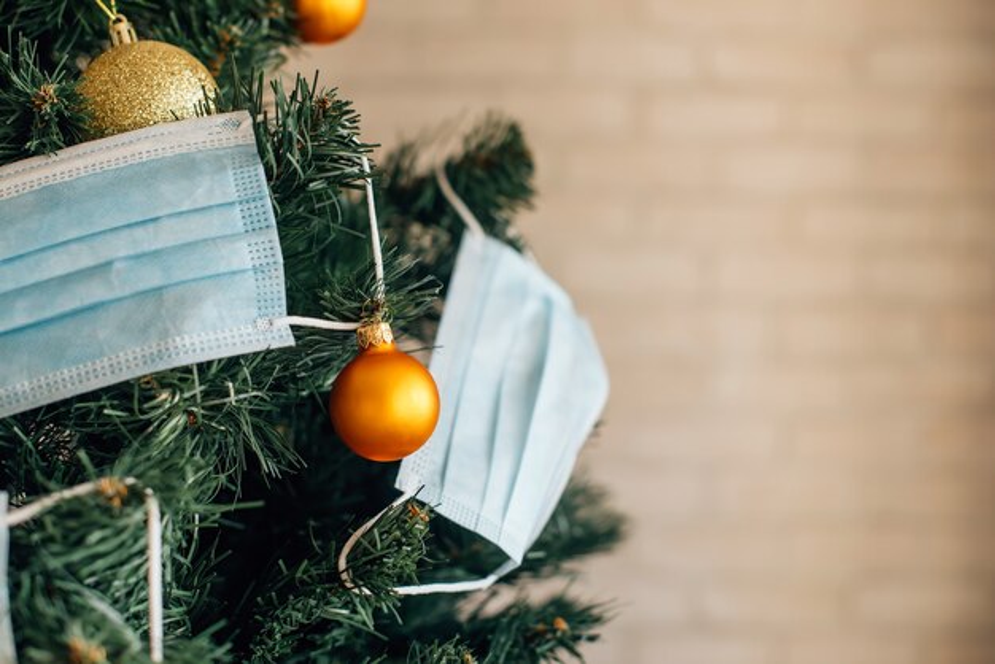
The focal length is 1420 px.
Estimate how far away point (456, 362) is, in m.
0.66
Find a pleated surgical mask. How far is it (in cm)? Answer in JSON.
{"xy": [501, 401], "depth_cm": 66.4}
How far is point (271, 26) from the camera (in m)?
0.67
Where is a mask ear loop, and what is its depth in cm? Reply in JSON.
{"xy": [418, 588], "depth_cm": 59.1}
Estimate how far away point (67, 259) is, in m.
0.54
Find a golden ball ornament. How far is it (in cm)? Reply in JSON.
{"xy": [383, 399], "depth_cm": 54.2}
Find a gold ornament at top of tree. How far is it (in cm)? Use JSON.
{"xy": [142, 83], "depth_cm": 56.5}
